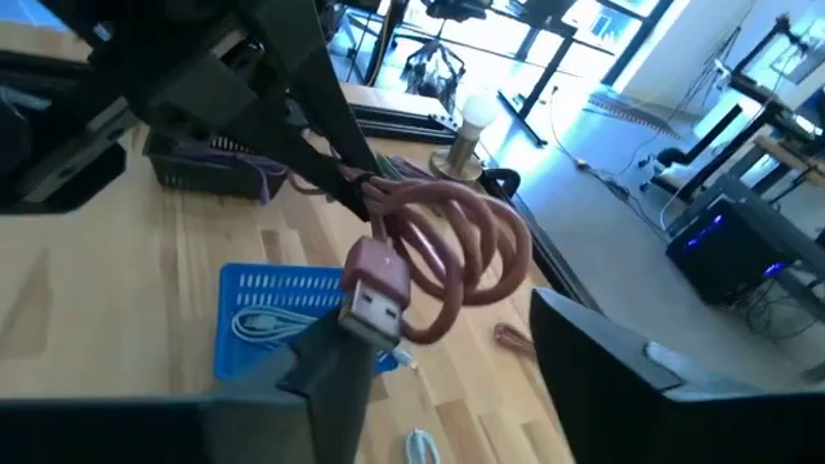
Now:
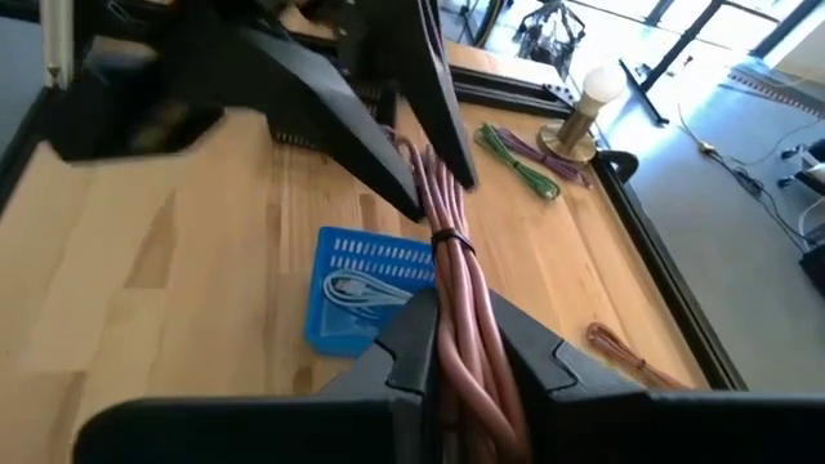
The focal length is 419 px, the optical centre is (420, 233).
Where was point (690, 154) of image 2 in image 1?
[568, 169]
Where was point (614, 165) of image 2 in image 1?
[500, 182]
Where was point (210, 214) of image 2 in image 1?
[95, 268]
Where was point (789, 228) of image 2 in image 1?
[654, 225]
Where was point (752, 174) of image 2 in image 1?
[619, 182]
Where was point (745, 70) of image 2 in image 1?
[600, 96]
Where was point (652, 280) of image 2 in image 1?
[545, 278]
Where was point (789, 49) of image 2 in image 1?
[629, 77]
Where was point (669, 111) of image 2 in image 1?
[546, 134]
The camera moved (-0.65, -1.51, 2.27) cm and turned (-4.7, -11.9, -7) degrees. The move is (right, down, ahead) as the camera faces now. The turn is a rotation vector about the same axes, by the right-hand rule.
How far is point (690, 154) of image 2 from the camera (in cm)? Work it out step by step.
In image 1: (568, 169)
Lens distortion: small
With the camera's turn undone = (568, 169) rotated by (4.7, 11.9, 7) degrees = (689, 151)
Parallax in y = 151 - 154 = -3 px, too small to triangulate
Estimated depth ≈ 286.4 cm
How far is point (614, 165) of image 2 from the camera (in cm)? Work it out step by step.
In image 1: (500, 182)
Lens distortion: small
With the camera's turn undone = (500, 182) rotated by (4.7, 11.9, 7) degrees = (605, 159)
Parallax in x = 605 - 614 = -9 px, too small to triangulate
Estimated depth ≈ 70.0 cm
